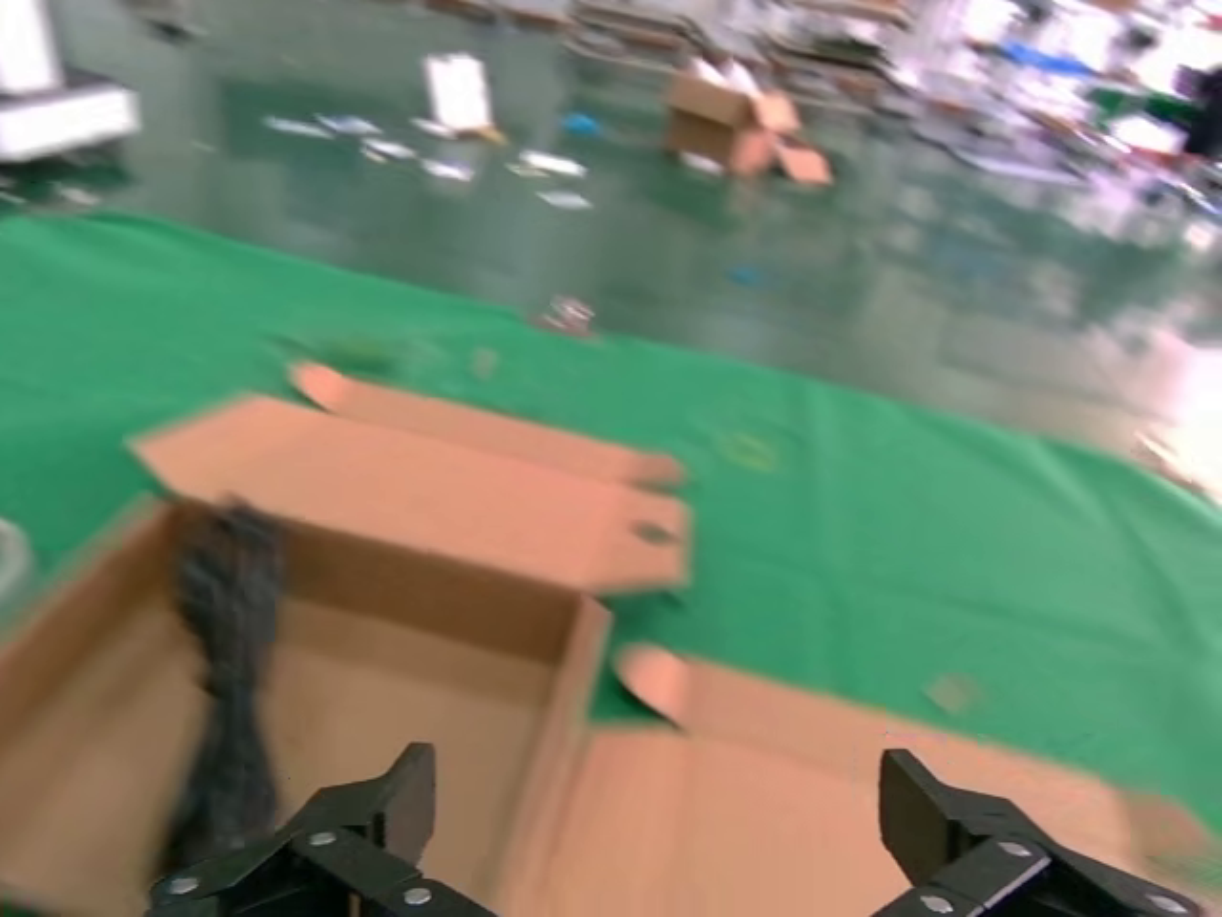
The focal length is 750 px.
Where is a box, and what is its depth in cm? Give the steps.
Pixel: (722, 125)
Endpoints: (669, 115), (775, 137)
Apparent size = √((775 − 669)² + (137 − 115)²) = 108 px
Real size ≈ 60.2 cm
Distance = focal length × real size ÷ apparent size = 750 × 60.2 ÷ 108 = 418.1 cm
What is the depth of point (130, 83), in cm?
392.8
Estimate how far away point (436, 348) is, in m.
0.670
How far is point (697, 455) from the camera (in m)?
0.604
